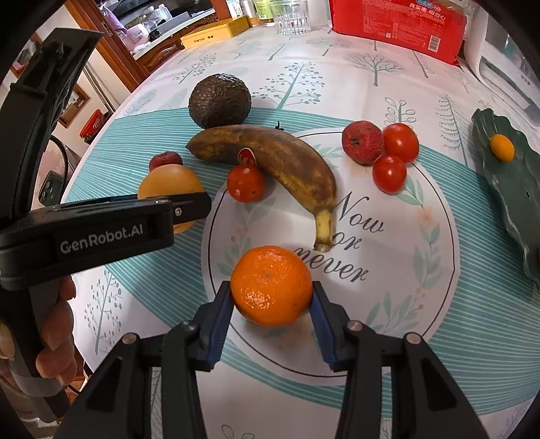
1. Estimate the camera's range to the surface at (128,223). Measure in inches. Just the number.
2.4
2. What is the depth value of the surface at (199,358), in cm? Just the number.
6.4
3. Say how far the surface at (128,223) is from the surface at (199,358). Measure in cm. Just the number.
5.6
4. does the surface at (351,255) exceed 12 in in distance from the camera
no
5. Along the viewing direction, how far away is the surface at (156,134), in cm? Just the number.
22.8
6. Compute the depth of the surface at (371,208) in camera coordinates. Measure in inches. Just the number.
5.4
